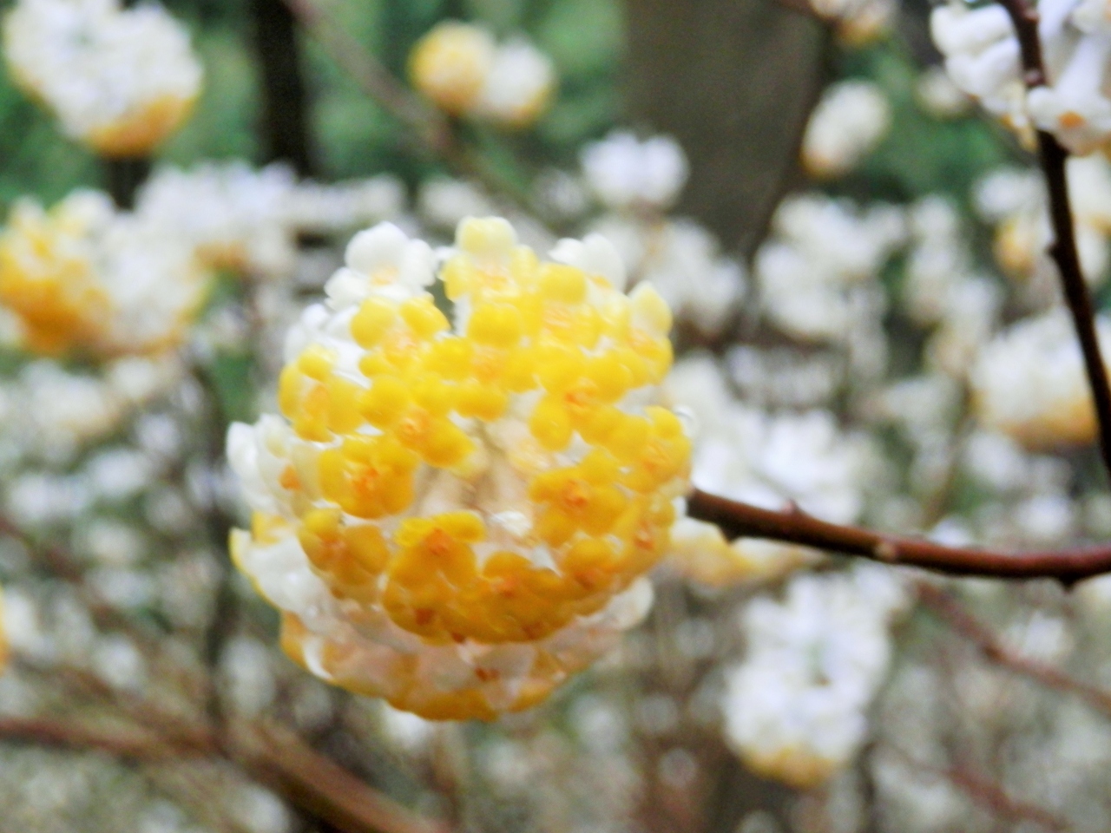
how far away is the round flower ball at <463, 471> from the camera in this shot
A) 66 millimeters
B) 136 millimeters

B)

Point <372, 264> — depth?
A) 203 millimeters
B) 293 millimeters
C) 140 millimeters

C)

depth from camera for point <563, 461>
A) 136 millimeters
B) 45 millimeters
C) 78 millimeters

A)

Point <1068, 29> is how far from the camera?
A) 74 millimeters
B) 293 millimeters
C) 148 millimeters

C)

